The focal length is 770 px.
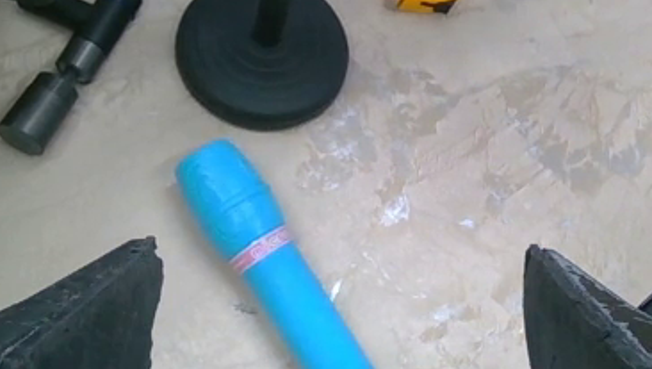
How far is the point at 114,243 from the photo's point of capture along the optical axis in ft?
1.442

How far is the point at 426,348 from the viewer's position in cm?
45.6

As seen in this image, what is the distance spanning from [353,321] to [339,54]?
0.555 ft

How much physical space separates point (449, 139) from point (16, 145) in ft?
0.861

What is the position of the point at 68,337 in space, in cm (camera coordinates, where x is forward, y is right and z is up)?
(10.3, -3.3, -2.0)

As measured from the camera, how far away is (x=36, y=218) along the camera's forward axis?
43.5cm

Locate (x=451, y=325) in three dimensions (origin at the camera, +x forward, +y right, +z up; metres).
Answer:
(0.464, 0.076, -0.084)

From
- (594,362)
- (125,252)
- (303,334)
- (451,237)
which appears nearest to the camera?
(594,362)

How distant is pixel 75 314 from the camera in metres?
0.107

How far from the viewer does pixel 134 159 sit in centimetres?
45.7

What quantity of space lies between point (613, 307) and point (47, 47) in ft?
1.407

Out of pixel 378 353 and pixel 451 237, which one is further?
pixel 451 237

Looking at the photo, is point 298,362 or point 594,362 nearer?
point 594,362

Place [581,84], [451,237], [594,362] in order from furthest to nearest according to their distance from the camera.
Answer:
[581,84] > [451,237] > [594,362]

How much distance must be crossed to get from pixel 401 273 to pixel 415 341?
0.041m

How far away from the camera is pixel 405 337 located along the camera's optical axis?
1.496ft

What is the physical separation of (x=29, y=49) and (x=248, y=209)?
0.171 meters

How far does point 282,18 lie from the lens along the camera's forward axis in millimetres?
448

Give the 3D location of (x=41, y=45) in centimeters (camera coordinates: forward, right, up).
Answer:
(46.7, -17.0, 8.4)

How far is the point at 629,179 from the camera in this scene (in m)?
0.525

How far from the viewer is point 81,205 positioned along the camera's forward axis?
44.2cm

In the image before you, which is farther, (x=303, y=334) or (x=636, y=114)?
(x=636, y=114)

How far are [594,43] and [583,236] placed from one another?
0.154m
